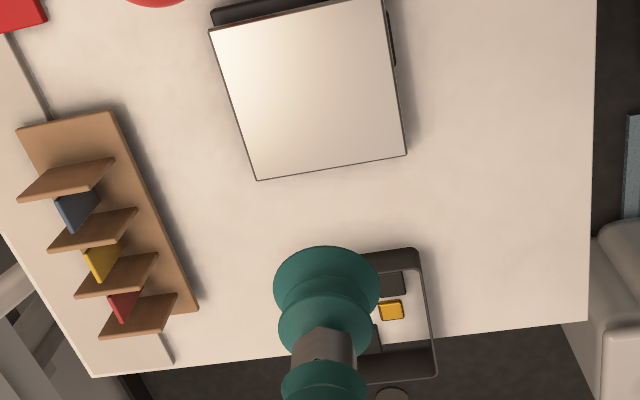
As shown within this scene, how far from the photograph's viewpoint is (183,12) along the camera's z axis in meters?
0.446

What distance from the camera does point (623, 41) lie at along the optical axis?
1263 mm

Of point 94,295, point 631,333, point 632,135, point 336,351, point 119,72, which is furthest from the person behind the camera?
point 632,135

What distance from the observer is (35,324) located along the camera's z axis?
3.876 ft

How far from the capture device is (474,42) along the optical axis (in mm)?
444

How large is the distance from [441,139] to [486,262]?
152 millimetres

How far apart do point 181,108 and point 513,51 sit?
0.970 feet

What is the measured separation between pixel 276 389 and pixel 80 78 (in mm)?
1691

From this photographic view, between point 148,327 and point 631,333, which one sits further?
point 631,333

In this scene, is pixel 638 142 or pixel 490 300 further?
pixel 638 142

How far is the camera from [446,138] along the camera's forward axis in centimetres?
48.9

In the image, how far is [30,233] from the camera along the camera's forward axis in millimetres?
563

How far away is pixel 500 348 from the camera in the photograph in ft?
5.872

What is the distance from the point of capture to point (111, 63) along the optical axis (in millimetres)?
473

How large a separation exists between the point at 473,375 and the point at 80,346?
1.535m

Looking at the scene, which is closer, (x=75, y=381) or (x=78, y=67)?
(x=78, y=67)

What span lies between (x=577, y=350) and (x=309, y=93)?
1376mm

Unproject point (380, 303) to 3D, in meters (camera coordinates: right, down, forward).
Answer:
(0.067, 0.115, 0.590)

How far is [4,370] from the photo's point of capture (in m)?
0.825

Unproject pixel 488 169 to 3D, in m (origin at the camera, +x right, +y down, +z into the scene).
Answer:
(0.159, -0.029, 0.502)

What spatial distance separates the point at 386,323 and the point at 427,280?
0.250ft

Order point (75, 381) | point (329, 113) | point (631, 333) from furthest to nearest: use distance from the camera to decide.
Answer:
point (75, 381) > point (631, 333) > point (329, 113)

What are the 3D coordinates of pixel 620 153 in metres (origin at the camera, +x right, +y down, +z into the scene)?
(0.794, -0.123, 1.407)
